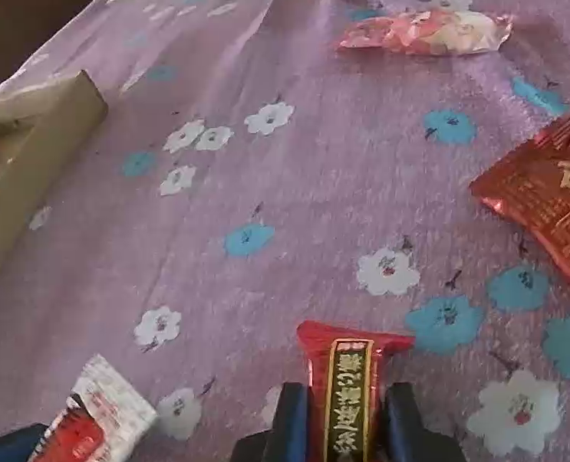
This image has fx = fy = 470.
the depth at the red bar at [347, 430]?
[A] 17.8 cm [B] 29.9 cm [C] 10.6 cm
C

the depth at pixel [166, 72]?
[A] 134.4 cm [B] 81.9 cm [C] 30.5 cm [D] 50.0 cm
C

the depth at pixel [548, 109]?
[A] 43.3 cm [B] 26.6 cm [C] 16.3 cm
C

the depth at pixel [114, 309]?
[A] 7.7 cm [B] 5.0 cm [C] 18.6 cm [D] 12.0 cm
C

